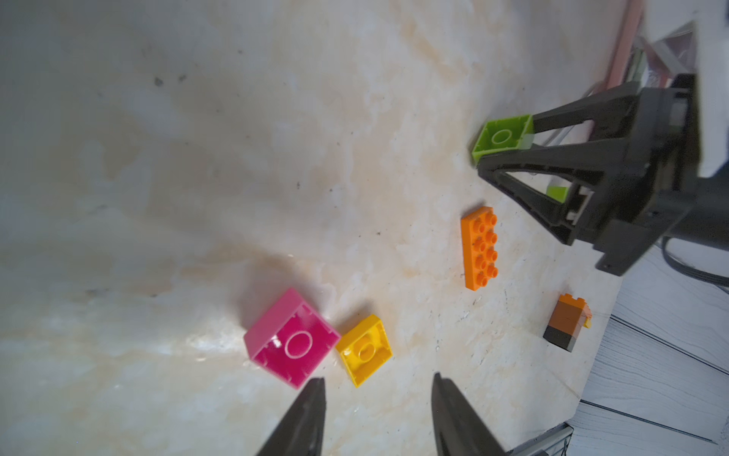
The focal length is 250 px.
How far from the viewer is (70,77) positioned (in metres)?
0.079

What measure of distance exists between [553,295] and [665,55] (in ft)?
1.021

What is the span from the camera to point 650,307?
596 millimetres

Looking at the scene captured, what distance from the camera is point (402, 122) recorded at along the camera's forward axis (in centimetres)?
15.4

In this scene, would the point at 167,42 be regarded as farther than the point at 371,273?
No

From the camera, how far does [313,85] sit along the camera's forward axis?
0.394 feet

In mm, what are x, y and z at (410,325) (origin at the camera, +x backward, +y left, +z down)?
(-199, -29, 62)

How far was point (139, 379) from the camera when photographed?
105 millimetres

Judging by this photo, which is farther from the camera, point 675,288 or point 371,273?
point 675,288

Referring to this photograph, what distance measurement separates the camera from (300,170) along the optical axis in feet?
0.412

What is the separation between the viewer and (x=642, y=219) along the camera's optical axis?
0.117 metres

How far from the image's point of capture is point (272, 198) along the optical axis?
0.395 feet

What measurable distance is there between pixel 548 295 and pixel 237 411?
381 mm

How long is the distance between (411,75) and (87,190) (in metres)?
0.155

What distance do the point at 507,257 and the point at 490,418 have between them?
8.24 inches

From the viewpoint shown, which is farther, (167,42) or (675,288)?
(675,288)

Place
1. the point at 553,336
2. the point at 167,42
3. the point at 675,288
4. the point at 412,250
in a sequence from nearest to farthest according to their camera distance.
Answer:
1. the point at 167,42
2. the point at 412,250
3. the point at 553,336
4. the point at 675,288

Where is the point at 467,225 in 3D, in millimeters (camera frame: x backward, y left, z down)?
(-203, -75, -11)

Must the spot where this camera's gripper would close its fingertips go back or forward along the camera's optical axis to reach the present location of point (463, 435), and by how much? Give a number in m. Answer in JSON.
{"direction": "back", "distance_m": 0.030}

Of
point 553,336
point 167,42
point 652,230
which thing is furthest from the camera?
point 553,336

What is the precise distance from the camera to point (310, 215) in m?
0.133

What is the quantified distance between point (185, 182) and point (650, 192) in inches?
7.84

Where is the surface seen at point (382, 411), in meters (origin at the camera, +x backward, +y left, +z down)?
(-0.201, -0.007, 0.125)

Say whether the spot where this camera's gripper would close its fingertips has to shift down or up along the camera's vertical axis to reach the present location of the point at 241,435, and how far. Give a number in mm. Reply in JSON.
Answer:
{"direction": "down", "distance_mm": 46}

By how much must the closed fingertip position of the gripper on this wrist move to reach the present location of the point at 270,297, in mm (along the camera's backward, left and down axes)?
(-35, 53, -23)

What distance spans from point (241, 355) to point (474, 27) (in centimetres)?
23.4

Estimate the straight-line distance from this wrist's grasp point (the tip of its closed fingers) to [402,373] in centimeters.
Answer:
12.3
